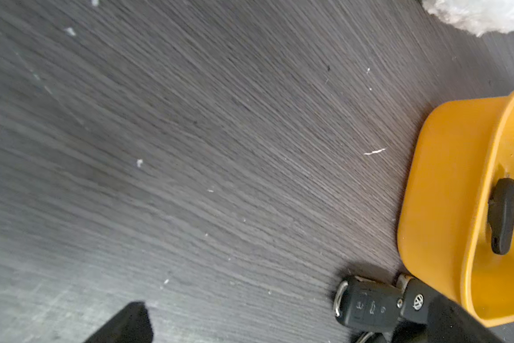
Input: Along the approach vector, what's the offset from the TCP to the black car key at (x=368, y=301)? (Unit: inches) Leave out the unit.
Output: 3.4
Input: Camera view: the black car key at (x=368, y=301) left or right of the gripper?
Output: right
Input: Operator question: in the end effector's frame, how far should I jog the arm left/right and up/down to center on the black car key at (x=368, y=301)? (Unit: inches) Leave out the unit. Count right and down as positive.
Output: 2.4, 4.0
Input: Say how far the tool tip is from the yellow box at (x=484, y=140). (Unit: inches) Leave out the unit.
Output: 6.9
